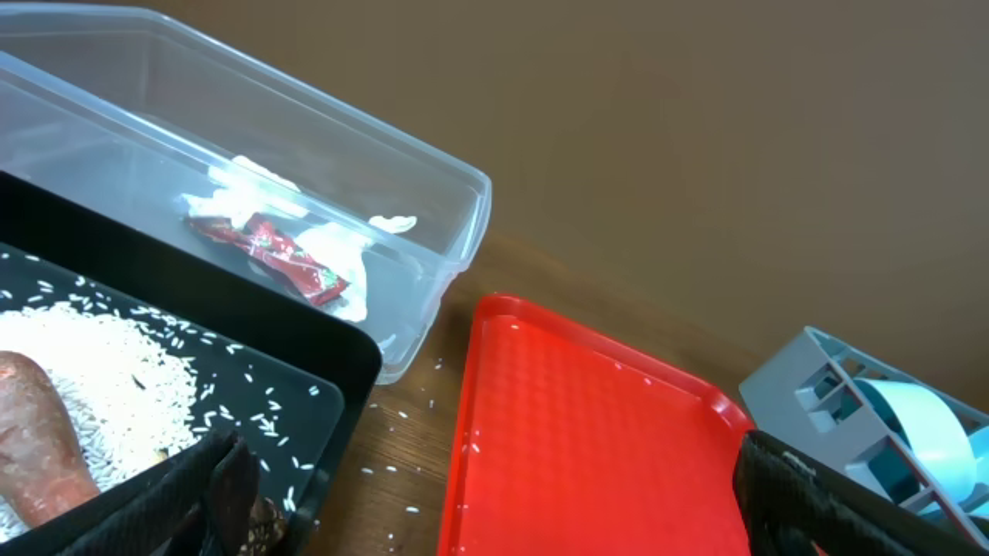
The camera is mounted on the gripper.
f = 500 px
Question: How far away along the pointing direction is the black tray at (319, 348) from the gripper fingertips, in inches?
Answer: About 7.4 in, forward only.

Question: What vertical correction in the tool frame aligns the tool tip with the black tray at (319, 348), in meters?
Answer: It's 0.102 m down.

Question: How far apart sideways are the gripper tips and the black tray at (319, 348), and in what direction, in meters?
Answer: 0.108 m left, more or less.

